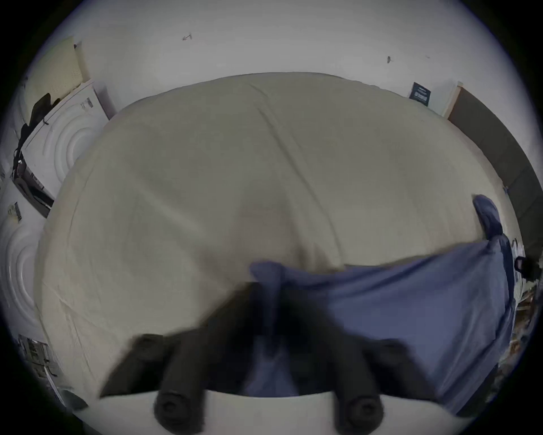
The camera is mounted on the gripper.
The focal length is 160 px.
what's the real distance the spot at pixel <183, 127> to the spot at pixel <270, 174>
Roughly 21.5 centimetres.
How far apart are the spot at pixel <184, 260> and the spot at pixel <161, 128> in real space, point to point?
Roughly 29.7 centimetres.
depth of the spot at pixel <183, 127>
Roughly 23.9 centimetres.
